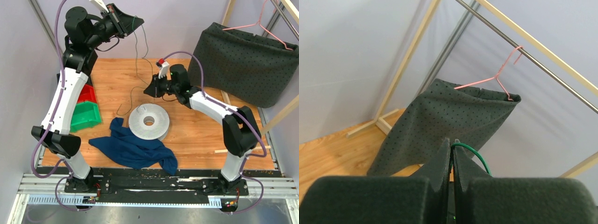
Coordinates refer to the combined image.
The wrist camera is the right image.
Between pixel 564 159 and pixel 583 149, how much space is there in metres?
0.075

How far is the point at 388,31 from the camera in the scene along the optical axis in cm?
56.0

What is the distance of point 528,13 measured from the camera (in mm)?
666

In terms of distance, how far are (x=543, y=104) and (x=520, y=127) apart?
0.409 feet

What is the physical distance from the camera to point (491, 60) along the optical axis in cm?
78.2

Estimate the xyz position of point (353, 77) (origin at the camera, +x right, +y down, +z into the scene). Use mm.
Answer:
(-272, -99, 583)

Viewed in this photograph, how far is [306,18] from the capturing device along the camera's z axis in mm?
379

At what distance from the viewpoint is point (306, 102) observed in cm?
51.9

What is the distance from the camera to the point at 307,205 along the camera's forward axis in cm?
3.2

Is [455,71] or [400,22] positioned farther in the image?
[455,71]

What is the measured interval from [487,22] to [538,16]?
255 millimetres

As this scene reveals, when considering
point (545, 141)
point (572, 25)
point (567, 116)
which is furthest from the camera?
point (545, 141)

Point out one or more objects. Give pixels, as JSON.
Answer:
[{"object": "wire", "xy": [478, 155]}]

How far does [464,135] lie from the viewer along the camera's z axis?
702 mm

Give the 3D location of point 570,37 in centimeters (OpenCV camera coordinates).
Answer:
(38.3, -23.5, 62.3)

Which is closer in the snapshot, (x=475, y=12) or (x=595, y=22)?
(x=475, y=12)

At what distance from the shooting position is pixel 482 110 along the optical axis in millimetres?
637

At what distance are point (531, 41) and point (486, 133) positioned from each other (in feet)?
1.243
